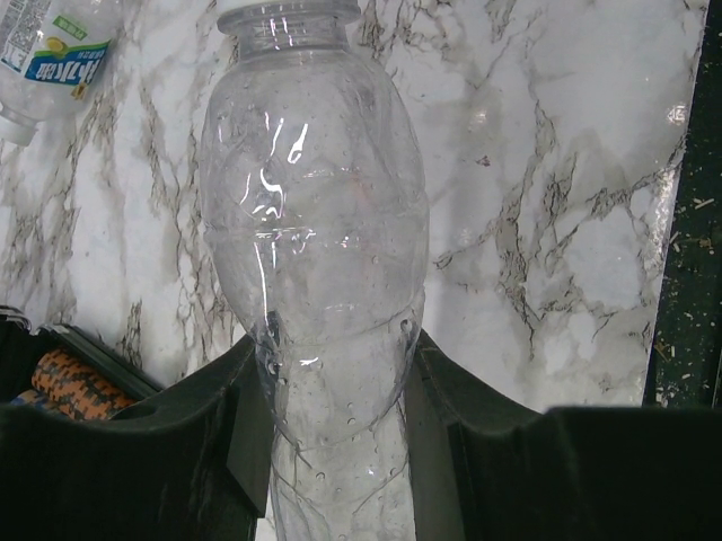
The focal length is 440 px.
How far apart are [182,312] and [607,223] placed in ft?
1.035

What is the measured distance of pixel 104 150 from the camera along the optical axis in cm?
41.0

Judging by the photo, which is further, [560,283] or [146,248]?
[146,248]

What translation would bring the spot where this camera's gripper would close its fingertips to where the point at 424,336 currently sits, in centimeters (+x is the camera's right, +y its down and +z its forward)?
(2.4, -0.1, -2.2)

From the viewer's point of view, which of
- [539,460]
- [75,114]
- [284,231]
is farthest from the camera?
[75,114]

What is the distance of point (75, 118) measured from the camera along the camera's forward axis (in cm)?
42.8

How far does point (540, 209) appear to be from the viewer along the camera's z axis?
26.9cm

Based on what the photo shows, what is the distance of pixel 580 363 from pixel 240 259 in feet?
0.757

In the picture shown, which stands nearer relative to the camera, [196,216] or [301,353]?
[301,353]

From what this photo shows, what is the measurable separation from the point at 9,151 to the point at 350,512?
548 millimetres

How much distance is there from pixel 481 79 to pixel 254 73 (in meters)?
0.241

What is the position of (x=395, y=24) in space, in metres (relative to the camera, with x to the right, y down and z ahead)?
(0.022, -0.180, 0.313)

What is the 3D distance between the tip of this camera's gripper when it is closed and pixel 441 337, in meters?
0.148

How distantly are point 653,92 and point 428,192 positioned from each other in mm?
141

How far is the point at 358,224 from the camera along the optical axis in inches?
3.36

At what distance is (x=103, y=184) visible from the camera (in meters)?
0.407

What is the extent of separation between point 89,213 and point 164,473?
1.404 ft

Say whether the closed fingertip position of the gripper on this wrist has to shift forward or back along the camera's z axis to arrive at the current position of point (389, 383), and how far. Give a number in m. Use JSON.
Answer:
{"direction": "back", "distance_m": 0.048}

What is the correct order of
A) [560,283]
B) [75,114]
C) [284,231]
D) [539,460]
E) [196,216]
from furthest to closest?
1. [75,114]
2. [196,216]
3. [560,283]
4. [284,231]
5. [539,460]

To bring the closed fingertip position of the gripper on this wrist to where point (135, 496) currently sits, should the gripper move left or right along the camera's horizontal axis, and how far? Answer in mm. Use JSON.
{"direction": "left", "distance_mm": 23}

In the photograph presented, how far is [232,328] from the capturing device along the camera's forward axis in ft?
1.122

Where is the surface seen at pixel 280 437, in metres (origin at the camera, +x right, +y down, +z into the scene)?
(-0.019, 0.037, 0.102)

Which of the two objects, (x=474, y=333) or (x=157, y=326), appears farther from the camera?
(x=157, y=326)

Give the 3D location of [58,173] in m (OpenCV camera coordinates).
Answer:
(-0.302, -0.102, 0.432)

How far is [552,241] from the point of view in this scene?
26.5 centimetres

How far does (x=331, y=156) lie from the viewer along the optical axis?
8.3 cm

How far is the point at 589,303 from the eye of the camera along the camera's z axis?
25.5cm
